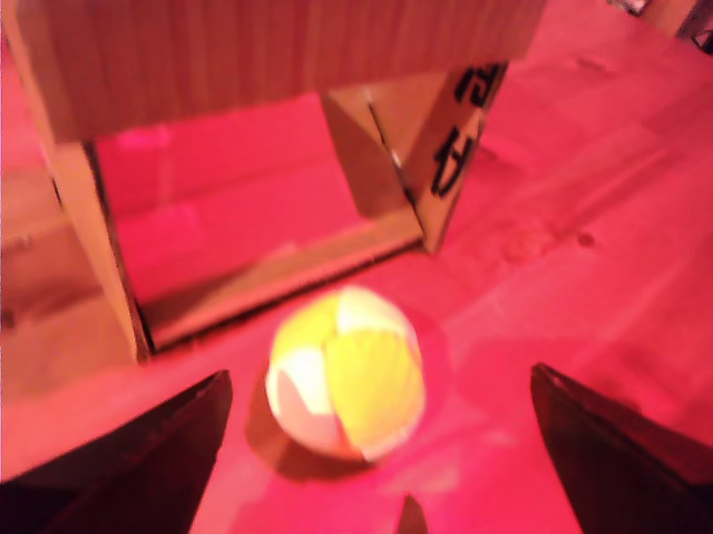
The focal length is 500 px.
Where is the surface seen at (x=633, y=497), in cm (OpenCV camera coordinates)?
(4.6, 3.9, 8.6)

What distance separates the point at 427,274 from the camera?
0.814ft

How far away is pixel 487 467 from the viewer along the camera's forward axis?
0.624 ft

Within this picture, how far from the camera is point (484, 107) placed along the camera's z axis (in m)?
0.20

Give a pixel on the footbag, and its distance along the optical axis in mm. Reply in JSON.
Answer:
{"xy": [347, 373], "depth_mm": 154}

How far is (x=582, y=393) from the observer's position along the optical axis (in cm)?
10.9

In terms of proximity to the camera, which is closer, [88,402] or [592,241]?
[88,402]

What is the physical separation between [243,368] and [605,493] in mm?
141

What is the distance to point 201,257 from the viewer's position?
7.85 inches

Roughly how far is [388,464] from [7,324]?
0.515 feet

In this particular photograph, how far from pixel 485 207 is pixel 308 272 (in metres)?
0.12

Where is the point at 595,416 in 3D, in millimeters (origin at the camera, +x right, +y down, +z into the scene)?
(45, 28, 97)

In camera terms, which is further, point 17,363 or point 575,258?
point 575,258

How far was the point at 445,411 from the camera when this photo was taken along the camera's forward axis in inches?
7.97

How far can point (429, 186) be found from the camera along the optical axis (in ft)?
0.79

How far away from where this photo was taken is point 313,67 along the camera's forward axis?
5.38 inches

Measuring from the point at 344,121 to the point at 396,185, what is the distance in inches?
1.55

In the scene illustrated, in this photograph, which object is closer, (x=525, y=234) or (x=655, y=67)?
(x=525, y=234)

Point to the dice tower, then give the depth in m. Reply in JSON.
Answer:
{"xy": [257, 57], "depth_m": 0.125}
